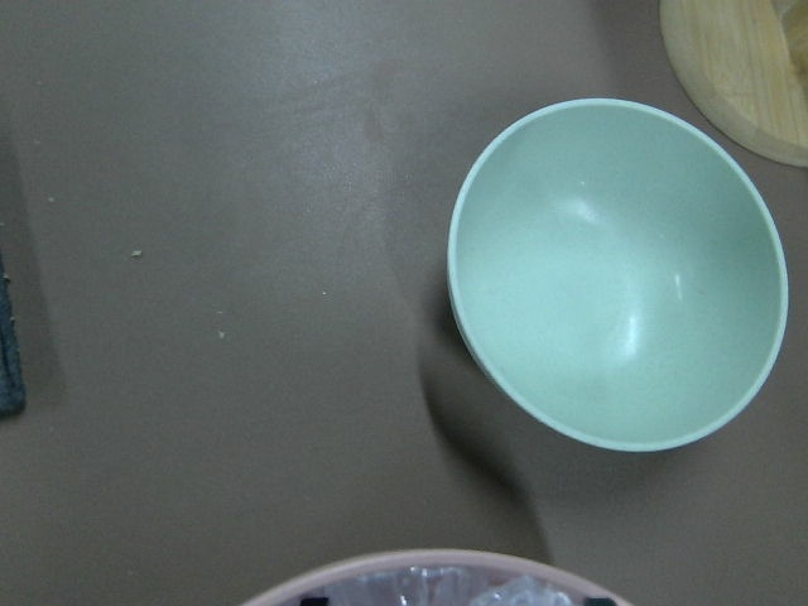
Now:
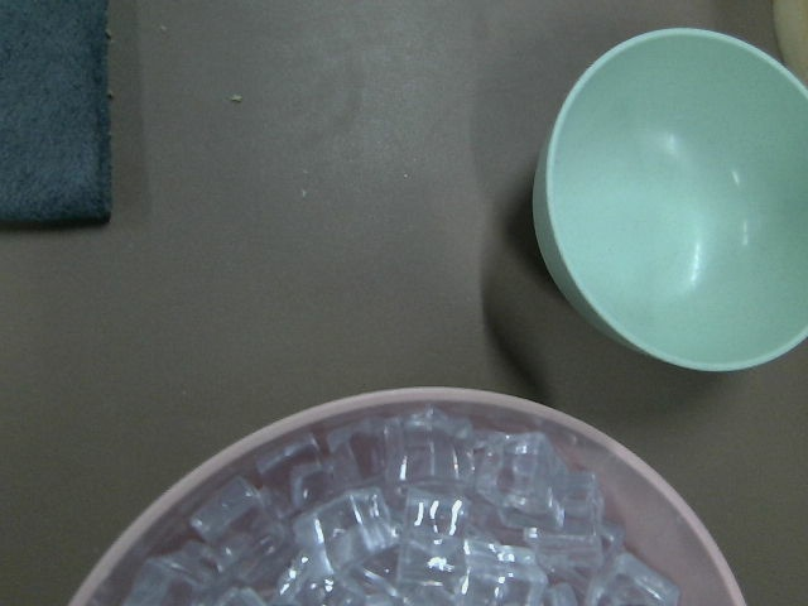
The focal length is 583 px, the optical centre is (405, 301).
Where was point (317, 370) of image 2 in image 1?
[266, 517]
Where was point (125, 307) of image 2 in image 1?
[54, 494]
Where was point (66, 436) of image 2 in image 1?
out of view
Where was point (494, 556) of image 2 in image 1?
out of view
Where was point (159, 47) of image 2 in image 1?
[51, 219]
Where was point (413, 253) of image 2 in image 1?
[346, 371]
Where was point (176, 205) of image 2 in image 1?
[91, 376]
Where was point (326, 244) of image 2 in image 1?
[253, 382]
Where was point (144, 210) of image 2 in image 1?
[59, 388]
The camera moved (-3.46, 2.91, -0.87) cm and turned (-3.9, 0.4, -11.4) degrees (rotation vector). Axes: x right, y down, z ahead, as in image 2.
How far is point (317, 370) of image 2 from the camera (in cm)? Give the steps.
In image 1: (266, 517)
Lens distortion: small
With the camera's turn undone = (266, 517) rotated by (3.9, -0.4, 11.4) degrees = (229, 442)
Shift in x = 229 - 317 = -88 px
Pixels from centre = 229 - 405 = -176 px
Depth = (focal length · move right - pixels from centre · move ahead) / shift = (583 · (-3.46) - (-176) · (-0.87)) / (-88) = (-2017.18 - 153.12) / (-88) = -2170.3 / (-88) = 24.7 cm
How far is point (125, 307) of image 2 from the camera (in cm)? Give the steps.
In image 1: (54, 494)
Lens distortion: small
With the camera's turn undone = (54, 494) rotated by (3.9, -0.4, 11.4) degrees = (27, 380)
Shift in x = 27 - 125 = -98 px
Pixels from centre = 27 - 405 = -378 px
Depth = (focal length · move right - pixels from centre · move ahead) / shift = (583 · (-3.46) - (-378) · (-0.87)) / (-98) = (-2017.18 - 328.86) / (-98) = -2346.04 / (-98) = 23.9 cm
